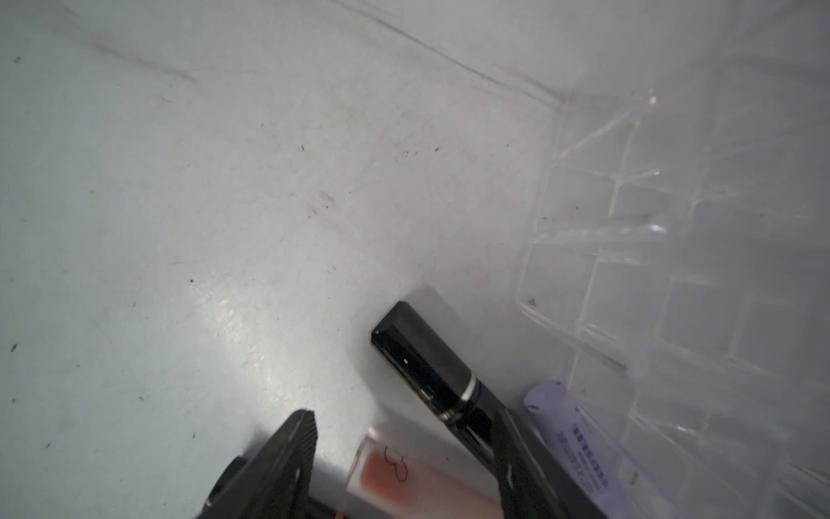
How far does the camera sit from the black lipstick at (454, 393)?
104mm
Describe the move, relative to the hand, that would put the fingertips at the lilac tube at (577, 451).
63mm to the right, 18mm down, 3mm forward
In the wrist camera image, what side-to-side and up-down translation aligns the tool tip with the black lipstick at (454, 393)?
18mm to the right, 2mm up
